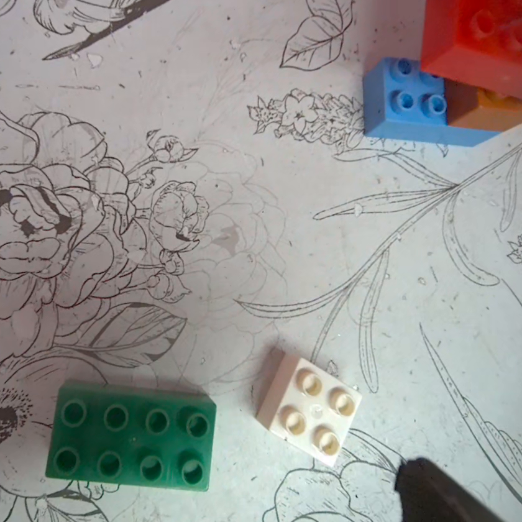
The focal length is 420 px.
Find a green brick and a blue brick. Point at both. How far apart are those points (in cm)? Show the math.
Green brick: at (132, 444), depth ≈ 16.5 cm
Blue brick: at (406, 100), depth ≈ 20.2 cm
Difference in the image plane ≈ 18.8 cm
Depth difference = 20.2 - 16.5 = 3.7 cm
Distance = √(difference in the image plane² + depth difference²) = √(18.8² + 3.7²) = 19.2 cm
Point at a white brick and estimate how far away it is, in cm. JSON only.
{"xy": [311, 414], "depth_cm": 17.7}
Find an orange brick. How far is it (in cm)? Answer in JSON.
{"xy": [491, 112], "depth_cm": 19.2}
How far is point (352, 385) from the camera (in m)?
0.201
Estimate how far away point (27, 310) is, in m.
0.185
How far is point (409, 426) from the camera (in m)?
0.202
